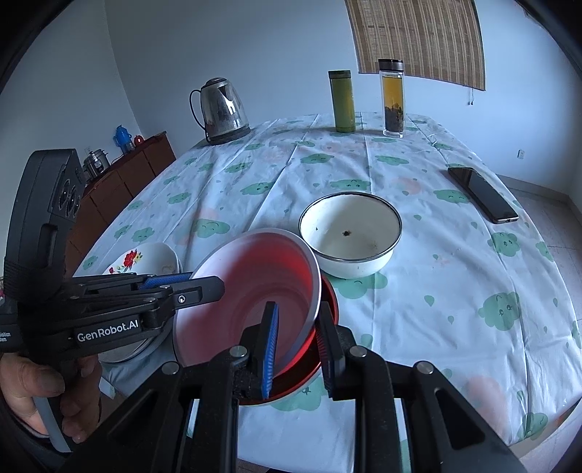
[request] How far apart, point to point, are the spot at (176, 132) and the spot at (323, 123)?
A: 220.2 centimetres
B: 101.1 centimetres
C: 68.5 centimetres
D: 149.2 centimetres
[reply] A: 220.2 centimetres
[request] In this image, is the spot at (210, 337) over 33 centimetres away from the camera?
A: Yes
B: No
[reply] B: No
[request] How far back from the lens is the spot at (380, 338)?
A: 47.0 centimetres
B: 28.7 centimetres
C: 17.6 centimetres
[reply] C: 17.6 centimetres
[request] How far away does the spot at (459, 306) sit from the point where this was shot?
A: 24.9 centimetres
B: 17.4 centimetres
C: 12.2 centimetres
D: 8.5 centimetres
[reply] B: 17.4 centimetres
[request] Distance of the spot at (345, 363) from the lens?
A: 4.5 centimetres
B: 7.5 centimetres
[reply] B: 7.5 centimetres
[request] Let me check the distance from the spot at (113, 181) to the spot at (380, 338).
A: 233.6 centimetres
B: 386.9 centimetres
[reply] A: 233.6 centimetres
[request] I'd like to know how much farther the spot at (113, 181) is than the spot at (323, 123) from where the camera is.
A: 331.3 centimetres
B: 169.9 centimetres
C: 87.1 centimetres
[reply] C: 87.1 centimetres
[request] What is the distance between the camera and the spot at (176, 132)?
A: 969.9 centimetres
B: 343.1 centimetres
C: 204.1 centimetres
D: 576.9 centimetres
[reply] C: 204.1 centimetres
